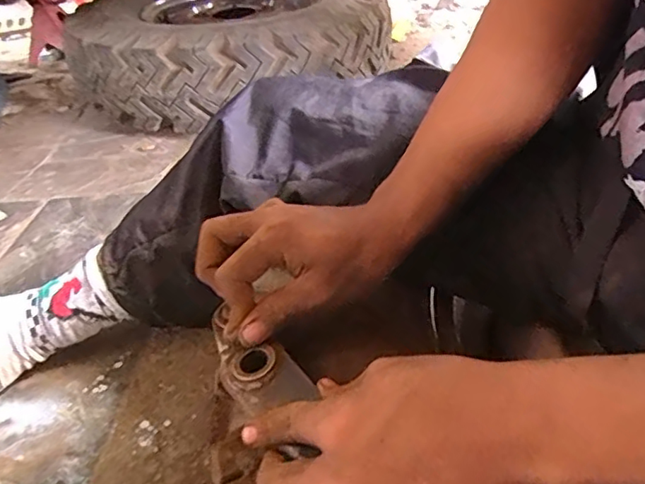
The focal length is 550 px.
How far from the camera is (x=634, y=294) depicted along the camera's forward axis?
0.348m

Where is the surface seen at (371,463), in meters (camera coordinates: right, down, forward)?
(0.023, 0.097, 0.261)

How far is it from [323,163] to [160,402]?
0.334 m

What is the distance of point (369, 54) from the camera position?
3.838 feet

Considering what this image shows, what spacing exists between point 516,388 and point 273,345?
6.80 inches

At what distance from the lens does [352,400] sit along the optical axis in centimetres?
27.9

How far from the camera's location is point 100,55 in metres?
1.097

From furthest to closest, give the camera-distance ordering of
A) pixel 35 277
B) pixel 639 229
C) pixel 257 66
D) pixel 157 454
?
pixel 257 66 > pixel 35 277 > pixel 157 454 > pixel 639 229

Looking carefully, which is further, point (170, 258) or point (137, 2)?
point (137, 2)

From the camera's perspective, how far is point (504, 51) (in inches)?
14.46

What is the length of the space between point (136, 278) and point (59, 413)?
164 mm

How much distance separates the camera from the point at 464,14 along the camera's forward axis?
1.719m

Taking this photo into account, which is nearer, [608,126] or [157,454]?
[608,126]

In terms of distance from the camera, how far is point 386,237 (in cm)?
37.9

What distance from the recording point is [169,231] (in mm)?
597

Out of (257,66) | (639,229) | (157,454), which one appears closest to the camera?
(639,229)

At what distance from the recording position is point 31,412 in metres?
0.646

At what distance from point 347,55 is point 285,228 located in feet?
2.779

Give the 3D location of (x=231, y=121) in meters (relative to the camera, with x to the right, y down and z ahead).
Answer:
(-0.091, -0.125, 0.556)

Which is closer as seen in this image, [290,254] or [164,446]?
[290,254]

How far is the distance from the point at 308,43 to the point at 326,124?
645mm

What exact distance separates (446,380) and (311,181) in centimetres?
25.9

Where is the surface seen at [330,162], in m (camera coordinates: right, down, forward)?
(0.008, -0.073, 0.494)
